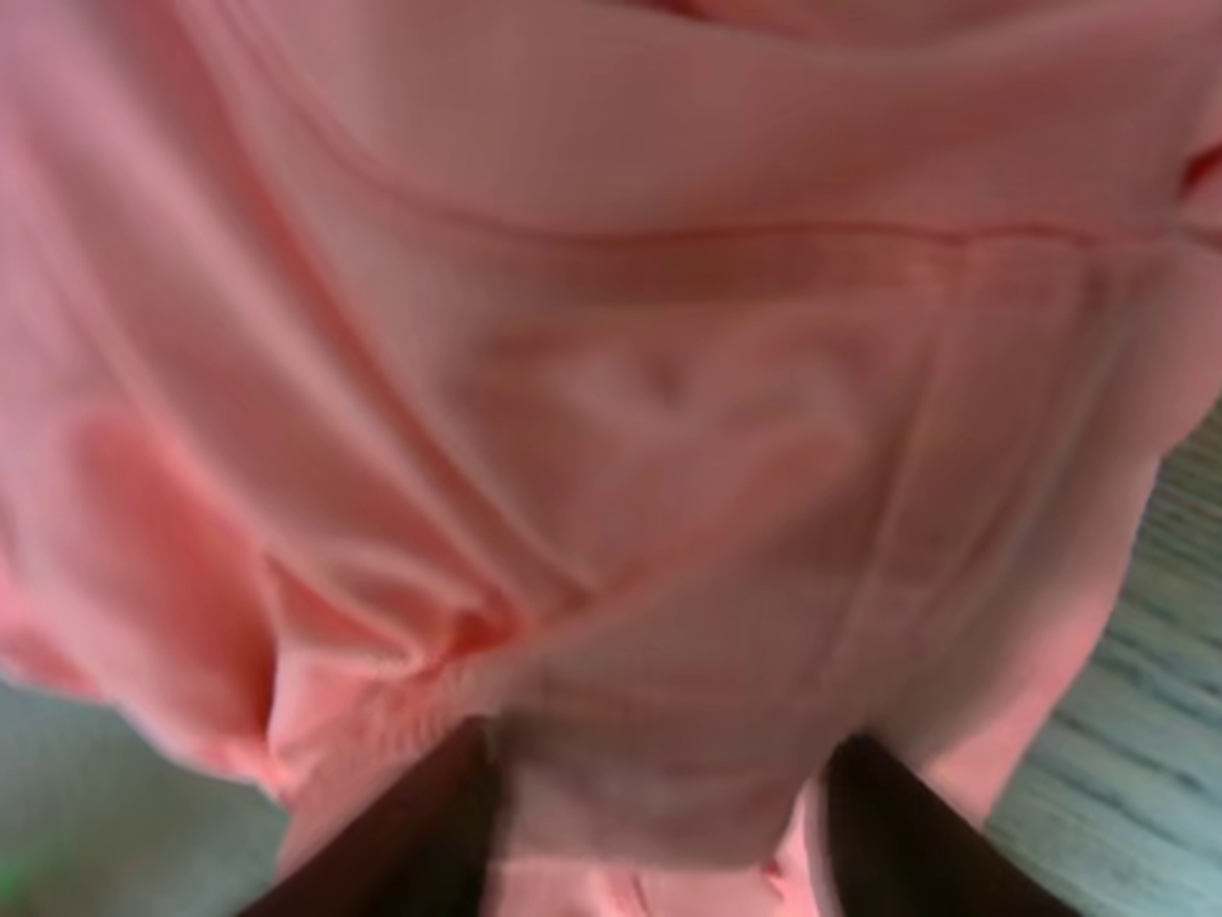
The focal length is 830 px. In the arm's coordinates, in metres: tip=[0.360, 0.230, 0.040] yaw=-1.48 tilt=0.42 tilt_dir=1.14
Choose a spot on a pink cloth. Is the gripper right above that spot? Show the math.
Pink cloth: pixel (571, 365)
Where the gripper would land: (671, 736)
Gap right in the image ~ -0.012 m
Gap up in the image ~ 0.044 m
Image right, in the arm's axes = (cos(yaw), sin(yaw)) = (cos(-1.48), sin(-1.48)) = (0.091, -0.996)
Image up, in the arm's axes = (-sin(yaw), cos(yaw)) = (0.996, 0.091)
Move = gap right * image right + gap up * image up = -0.012 * (0.091, -0.996) + 0.044 * (0.996, 0.091) = (0.043, 0.016) m
Goal = tip + move = (0.360, 0.230) + (0.043, 0.016) = (0.403, 0.246) m
Distance to move = sqrt(0.043**2 + 0.016**2) = 0.046 m
Lined up (within 0.02 m)? 0.046 >= 0.02, so no
